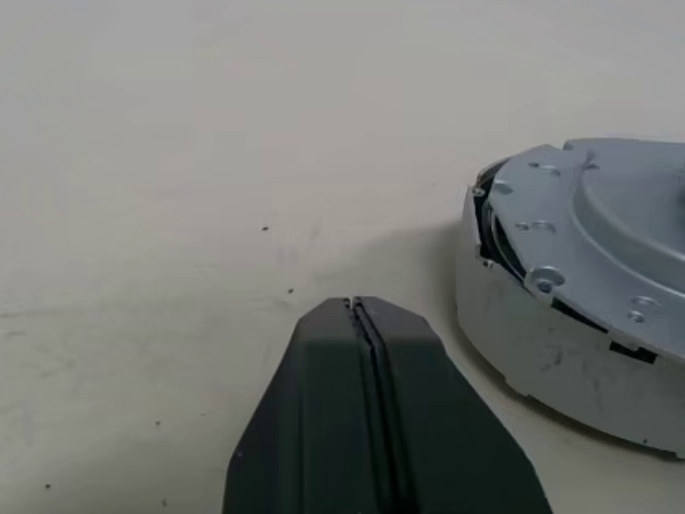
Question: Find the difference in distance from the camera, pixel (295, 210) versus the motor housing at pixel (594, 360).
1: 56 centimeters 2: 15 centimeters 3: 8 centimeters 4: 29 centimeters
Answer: 3: 8 centimeters

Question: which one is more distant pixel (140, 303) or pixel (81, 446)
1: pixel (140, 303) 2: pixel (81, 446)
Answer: 1: pixel (140, 303)

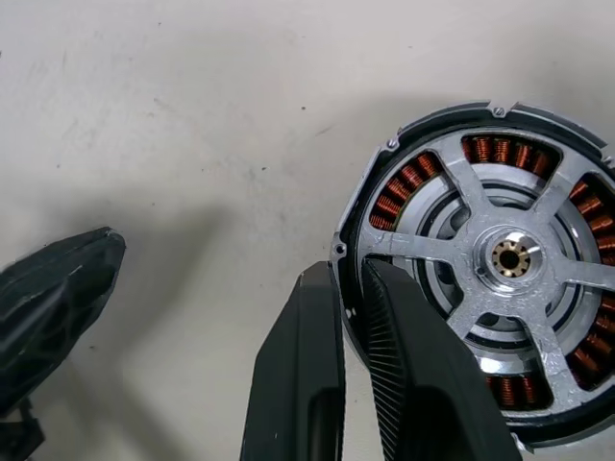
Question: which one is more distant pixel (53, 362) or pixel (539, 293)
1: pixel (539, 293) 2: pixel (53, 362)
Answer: 2: pixel (53, 362)

